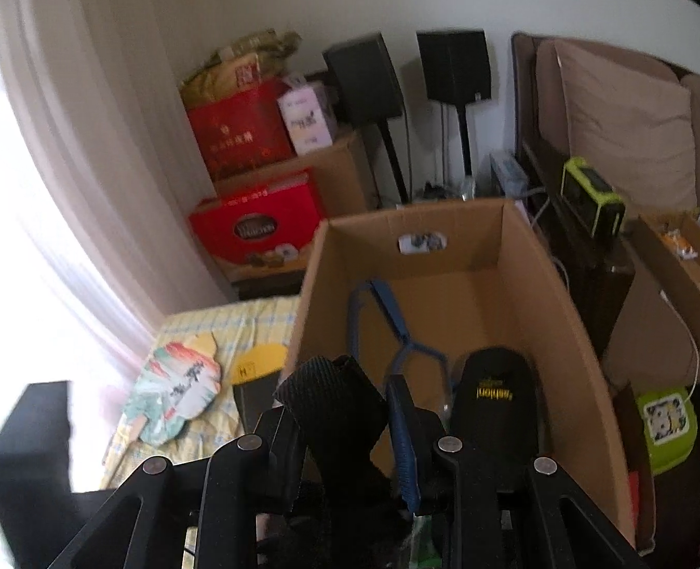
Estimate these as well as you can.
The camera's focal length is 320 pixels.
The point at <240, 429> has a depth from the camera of 33.4 cm.
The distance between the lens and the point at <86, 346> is 46.3 cm.
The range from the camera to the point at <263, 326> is 45.0 cm.
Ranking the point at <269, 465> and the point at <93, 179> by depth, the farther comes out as the point at <93, 179>.
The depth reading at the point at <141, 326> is 52.1 cm.
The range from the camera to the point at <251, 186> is 72.3 cm.
